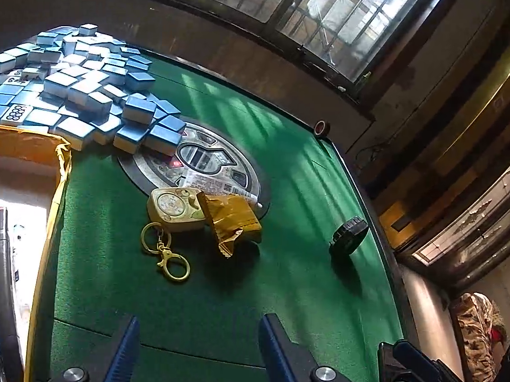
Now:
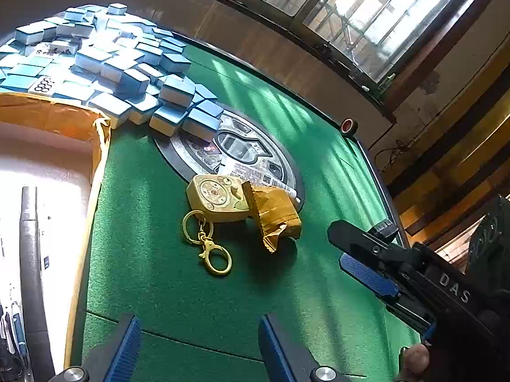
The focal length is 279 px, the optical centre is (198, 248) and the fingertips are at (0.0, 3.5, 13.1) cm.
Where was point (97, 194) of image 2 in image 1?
[59, 214]
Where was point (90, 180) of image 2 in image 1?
[51, 201]
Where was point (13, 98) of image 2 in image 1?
out of view
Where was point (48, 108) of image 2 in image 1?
[16, 137]
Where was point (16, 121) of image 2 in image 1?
out of view
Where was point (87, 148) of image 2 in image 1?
[52, 172]
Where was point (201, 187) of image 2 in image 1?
[159, 200]
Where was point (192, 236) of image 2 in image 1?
[151, 247]
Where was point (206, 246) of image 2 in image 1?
[164, 255]
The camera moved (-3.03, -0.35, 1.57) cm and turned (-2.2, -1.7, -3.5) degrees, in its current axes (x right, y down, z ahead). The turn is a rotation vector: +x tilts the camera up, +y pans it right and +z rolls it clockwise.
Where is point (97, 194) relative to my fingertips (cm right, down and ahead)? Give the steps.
In image 1: (59, 214)
Lens distortion: too large to triangulate
Estimated depth: about 15.9 cm
Right of the camera: about -6.1 cm
Down from the camera: about -3.3 cm
Offset = (right, down, depth) - fingertips = (-6.1, -3.3, 15.9) - (0.0, 3.5, 13.1) = (-6.1, -6.8, 2.8) cm
Would the fingertips close on that exact spot? no
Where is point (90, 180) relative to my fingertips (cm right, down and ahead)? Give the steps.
In image 1: (51, 201)
Lens distortion: too large to triangulate
Estimated depth: about 21.1 cm
Right of the camera: about -8.9 cm
Down from the camera: about -5.6 cm
Offset = (right, down, depth) - fingertips = (-8.9, -5.6, 21.1) - (0.0, 3.5, 13.1) = (-8.9, -9.1, 8.0) cm
Would the fingertips close on that exact spot? no
